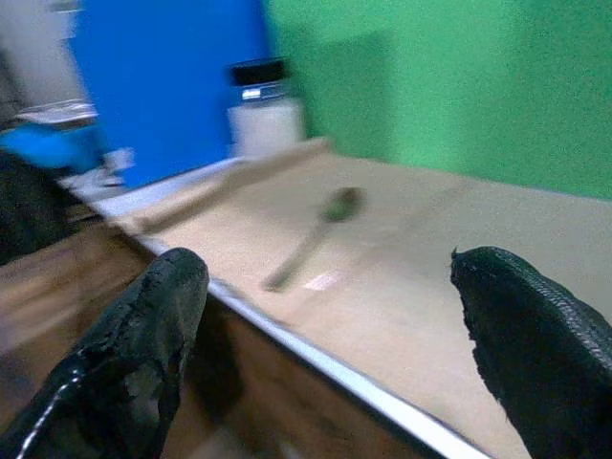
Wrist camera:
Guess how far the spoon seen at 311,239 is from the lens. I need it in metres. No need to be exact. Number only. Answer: 0.40
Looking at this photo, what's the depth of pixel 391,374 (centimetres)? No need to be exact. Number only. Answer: 24
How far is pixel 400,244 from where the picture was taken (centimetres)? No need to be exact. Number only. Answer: 37
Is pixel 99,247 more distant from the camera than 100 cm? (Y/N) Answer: N
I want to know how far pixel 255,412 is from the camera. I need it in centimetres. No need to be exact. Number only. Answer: 73
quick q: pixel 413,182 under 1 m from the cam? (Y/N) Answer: Y
